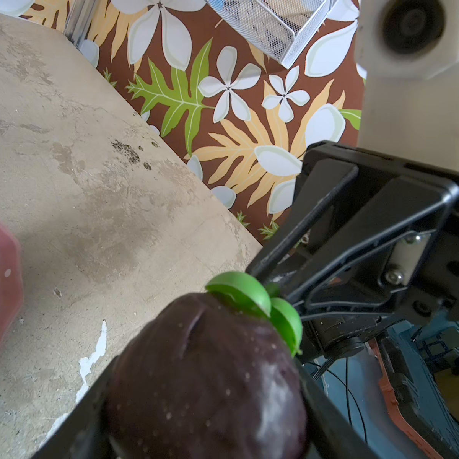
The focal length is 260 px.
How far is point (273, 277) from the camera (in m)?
0.11
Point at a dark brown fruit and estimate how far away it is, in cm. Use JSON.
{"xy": [204, 397], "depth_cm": 5.8}
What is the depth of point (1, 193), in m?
0.27
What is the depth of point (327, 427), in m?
0.06
